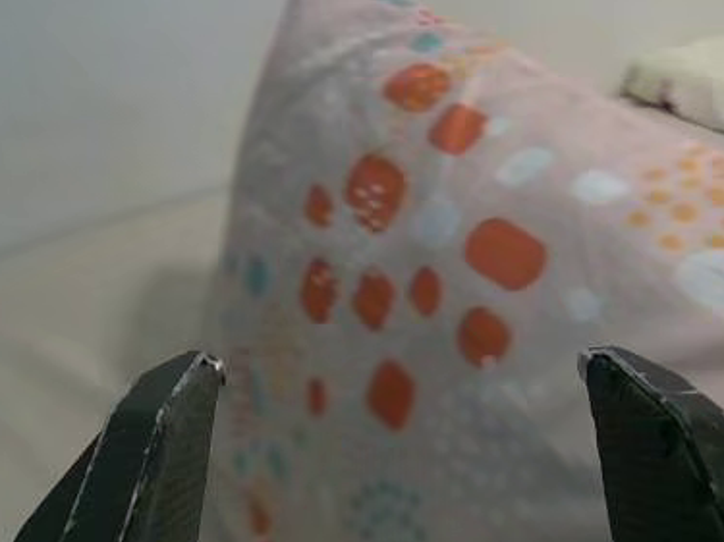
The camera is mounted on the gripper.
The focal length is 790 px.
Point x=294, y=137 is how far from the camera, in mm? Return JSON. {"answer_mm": 445}
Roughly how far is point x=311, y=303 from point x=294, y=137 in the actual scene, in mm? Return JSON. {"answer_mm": 98}
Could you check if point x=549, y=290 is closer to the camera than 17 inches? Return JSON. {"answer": true}
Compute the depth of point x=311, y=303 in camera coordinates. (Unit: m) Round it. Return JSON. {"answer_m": 0.41}
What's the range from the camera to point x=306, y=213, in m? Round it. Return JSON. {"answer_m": 0.43}
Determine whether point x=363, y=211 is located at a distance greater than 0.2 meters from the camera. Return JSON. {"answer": true}
